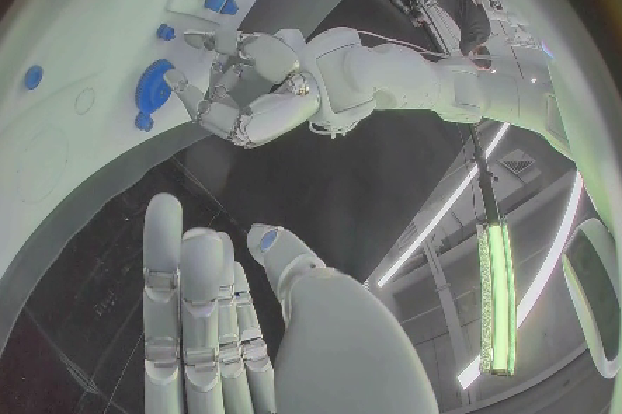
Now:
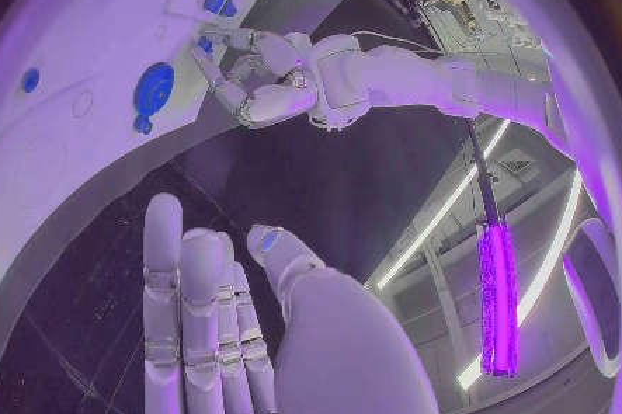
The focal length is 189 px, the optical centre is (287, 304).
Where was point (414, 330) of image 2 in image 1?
[414, 329]
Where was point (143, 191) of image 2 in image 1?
[144, 188]
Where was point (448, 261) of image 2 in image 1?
[448, 260]
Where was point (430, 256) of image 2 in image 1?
[430, 254]
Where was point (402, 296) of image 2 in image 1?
[402, 295]
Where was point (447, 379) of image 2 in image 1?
[446, 378]
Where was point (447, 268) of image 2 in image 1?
[447, 267]
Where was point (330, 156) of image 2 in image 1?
[331, 154]
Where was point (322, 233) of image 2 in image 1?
[322, 231]
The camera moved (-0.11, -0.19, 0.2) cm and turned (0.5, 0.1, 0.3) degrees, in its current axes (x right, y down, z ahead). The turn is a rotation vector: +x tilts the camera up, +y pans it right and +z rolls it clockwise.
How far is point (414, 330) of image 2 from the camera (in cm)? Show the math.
Same point in image 1: (414, 329)
Lens distortion: too large to triangulate
Depth: about 231.6 cm
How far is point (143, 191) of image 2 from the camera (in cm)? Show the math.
Same point in image 1: (144, 188)
Lens distortion: too large to triangulate
Depth: about 60.7 cm
